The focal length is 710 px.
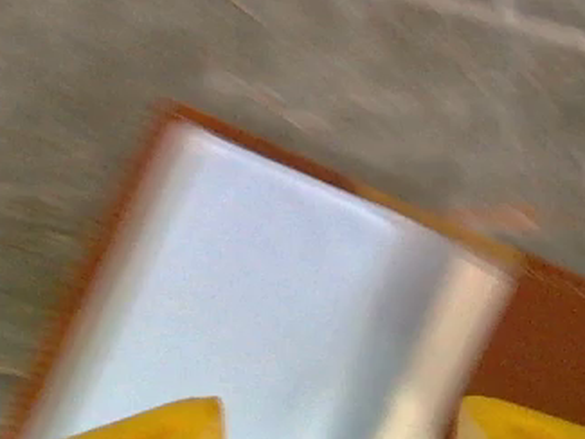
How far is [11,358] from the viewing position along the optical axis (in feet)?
0.648

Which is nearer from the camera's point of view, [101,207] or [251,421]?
[251,421]

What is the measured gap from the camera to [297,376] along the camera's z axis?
16.4 cm

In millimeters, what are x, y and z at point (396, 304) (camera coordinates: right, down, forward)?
(24, 19, 162)

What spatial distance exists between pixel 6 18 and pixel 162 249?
3.66 inches

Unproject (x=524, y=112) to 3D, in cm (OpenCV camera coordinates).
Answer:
(5.4, -2.5, 15.9)

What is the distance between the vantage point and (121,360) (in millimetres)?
184

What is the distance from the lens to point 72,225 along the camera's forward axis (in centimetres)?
19.7

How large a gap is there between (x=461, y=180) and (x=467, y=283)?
0.024 meters

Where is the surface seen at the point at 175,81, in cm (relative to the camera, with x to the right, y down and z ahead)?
(-3.2, -3.8, 19.3)

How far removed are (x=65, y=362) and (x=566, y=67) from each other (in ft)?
0.480

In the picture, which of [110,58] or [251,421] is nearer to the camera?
[251,421]

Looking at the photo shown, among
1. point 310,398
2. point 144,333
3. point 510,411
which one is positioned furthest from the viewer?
point 144,333

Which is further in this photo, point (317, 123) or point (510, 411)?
point (317, 123)

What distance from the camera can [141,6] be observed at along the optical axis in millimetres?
200

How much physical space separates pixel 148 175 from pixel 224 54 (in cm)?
3.8

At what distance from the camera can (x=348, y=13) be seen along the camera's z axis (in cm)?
17.8

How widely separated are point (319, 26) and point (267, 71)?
1.8 cm

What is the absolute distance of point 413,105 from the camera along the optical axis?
0.552 ft

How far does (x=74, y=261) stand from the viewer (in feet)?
0.640

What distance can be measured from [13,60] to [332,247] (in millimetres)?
117

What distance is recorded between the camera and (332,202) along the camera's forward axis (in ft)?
0.560

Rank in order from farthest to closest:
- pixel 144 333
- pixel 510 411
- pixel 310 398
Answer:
pixel 144 333, pixel 310 398, pixel 510 411
